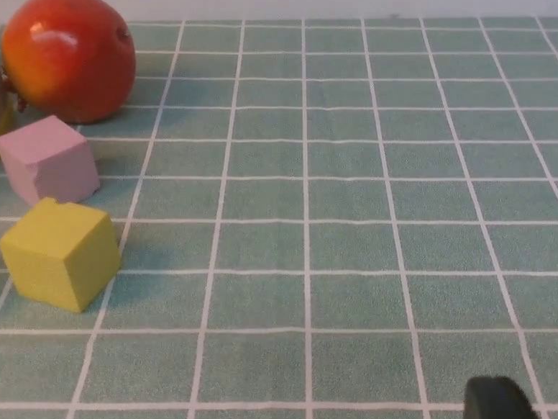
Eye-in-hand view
> Would you say the yellow cube at (60, 253) is narrower than 0.9 inches?
A) Yes
B) No
B
> To sit in the horizontal centre of the image, should the yellow cube at (60, 253) move right or left?
A) left
B) right
B
